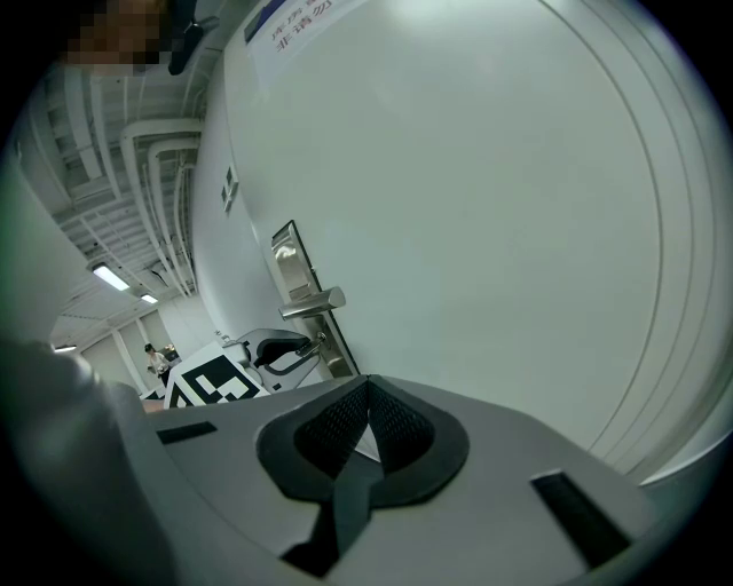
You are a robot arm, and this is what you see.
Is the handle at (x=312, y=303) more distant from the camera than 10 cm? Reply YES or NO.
YES
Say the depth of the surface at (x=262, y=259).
approximately 47.7 cm
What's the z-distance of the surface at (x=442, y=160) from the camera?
approximately 13.1 cm
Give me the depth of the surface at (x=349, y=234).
approximately 20.9 cm
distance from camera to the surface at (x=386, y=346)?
approximately 24.6 cm
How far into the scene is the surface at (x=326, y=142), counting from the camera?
approximately 17.5 cm
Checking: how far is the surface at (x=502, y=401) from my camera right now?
approximately 18.1 cm
